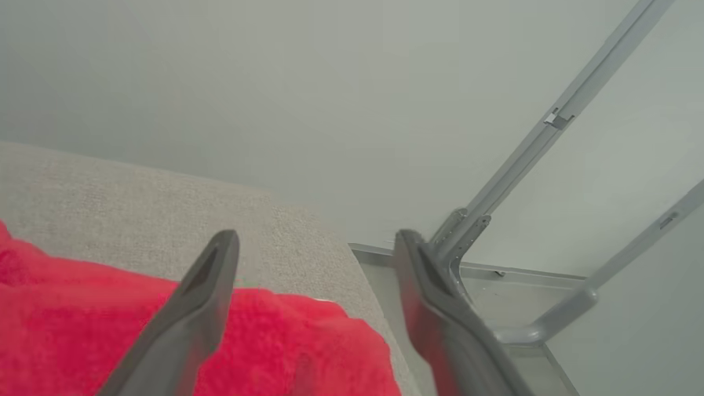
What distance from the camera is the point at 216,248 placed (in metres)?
0.093

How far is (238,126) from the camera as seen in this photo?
580 millimetres

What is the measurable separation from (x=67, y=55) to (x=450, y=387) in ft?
1.892

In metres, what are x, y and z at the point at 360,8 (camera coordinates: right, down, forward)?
(0.010, -0.260, 0.538)

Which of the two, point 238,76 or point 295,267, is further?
point 238,76

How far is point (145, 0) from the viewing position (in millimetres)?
449

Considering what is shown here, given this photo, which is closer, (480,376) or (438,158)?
(480,376)

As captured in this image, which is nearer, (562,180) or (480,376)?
(480,376)

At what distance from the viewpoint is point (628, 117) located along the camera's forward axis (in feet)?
2.486

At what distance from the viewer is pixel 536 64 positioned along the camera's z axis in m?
0.680

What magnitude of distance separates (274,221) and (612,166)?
76.3 centimetres

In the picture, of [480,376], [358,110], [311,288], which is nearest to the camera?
[480,376]

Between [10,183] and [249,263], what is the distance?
17.0 centimetres

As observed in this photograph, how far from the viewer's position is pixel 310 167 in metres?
0.663

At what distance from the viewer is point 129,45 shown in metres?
0.470

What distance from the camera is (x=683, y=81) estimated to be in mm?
734

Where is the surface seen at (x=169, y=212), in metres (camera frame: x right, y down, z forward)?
(-0.141, 0.011, 0.284)

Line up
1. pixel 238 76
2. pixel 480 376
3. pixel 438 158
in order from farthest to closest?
pixel 438 158 → pixel 238 76 → pixel 480 376

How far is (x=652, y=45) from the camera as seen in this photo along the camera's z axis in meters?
0.684

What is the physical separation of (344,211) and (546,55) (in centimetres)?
42.9

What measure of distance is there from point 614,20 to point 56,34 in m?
0.828

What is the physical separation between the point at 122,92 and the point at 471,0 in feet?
1.669

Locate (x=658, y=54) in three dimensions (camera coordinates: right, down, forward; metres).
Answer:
(0.508, -0.240, 0.694)
